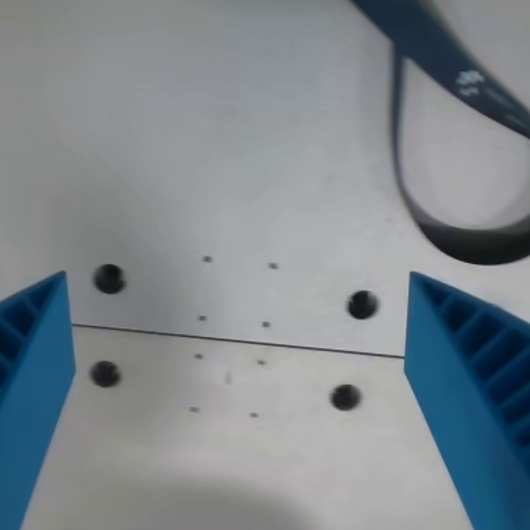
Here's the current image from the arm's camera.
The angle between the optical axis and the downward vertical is 24 degrees.
